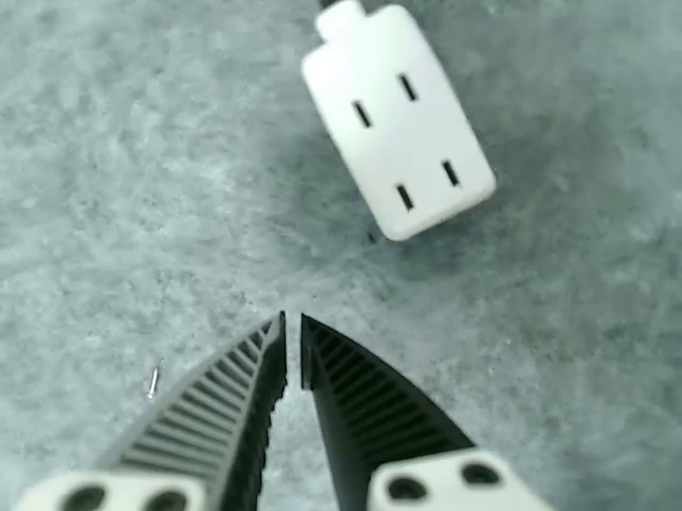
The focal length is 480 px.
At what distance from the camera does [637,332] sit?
0.131 m

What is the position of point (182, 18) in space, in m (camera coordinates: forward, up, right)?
(0.133, 0.066, -0.043)

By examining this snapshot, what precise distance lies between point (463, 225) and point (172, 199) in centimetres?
8.4

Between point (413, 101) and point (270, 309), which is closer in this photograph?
point (413, 101)

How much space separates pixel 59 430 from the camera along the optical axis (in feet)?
0.533

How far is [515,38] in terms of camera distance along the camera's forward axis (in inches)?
4.82

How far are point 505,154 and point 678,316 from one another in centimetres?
6.4

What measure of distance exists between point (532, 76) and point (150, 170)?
0.355ft

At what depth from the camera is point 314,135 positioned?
13.4cm

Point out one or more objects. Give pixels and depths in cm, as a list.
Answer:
- socket (400, 117): 11.1 cm

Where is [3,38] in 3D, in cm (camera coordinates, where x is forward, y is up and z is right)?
(14.0, 6.4, -9.9)

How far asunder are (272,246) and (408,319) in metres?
0.045

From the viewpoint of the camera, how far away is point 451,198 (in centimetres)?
11.3

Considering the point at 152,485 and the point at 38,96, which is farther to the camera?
the point at 38,96

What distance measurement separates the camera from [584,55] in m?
0.121

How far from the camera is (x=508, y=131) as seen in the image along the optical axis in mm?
127

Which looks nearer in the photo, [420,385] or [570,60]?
[570,60]

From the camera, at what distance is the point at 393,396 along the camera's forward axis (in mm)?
95
